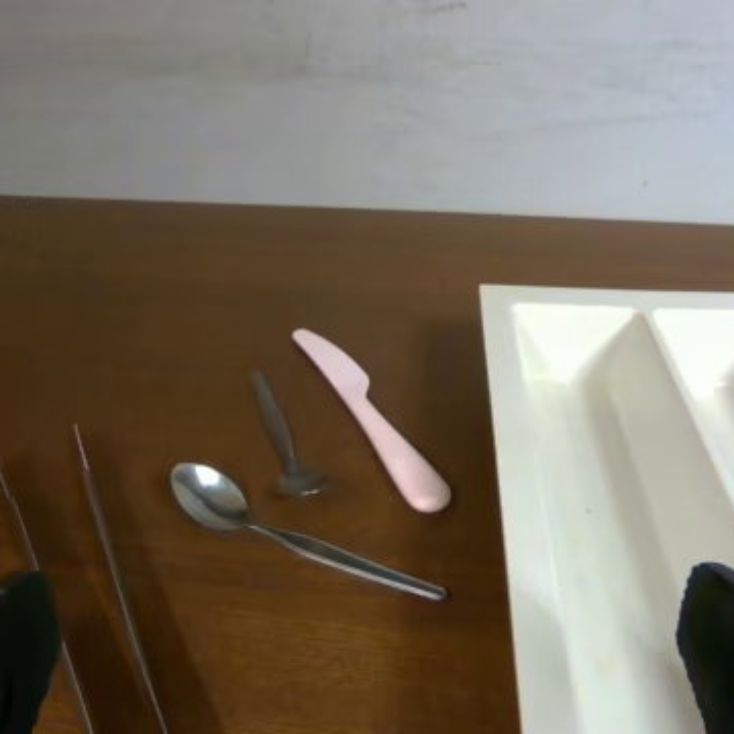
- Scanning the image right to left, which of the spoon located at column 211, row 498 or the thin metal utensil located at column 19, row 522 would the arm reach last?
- The thin metal utensil
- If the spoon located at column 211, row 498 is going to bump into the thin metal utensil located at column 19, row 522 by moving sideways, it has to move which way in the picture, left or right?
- Left
